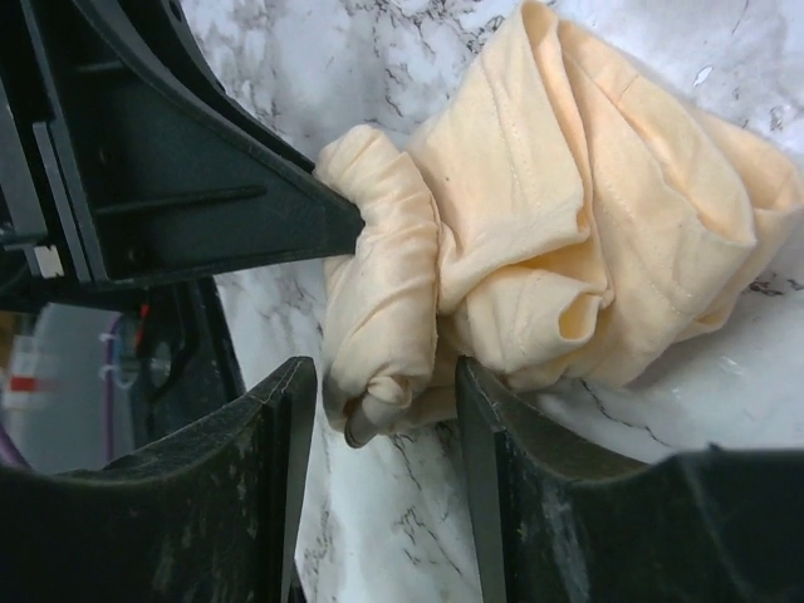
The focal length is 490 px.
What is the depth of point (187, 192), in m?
0.148
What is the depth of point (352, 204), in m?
0.159
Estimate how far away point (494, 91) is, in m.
0.141
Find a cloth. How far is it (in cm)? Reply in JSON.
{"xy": [573, 222], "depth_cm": 11.0}
